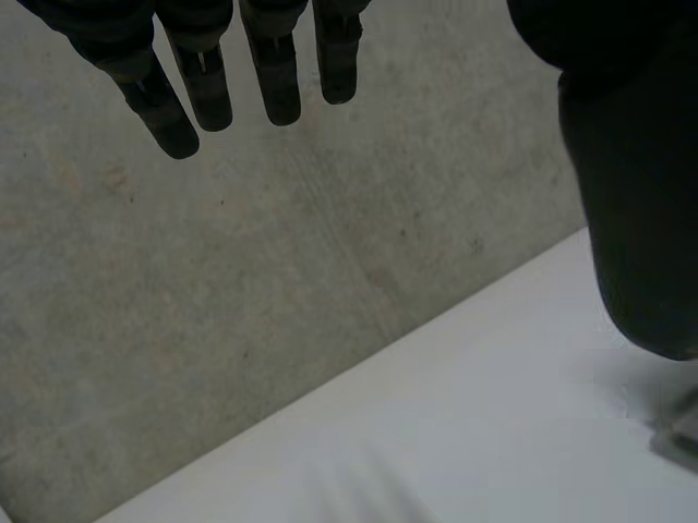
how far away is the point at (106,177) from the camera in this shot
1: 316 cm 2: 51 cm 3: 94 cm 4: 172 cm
2
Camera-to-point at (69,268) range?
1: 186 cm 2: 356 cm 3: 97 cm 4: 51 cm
4
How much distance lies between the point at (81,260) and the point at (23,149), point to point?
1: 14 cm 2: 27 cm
1
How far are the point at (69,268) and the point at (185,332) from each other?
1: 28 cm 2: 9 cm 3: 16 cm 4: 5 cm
3
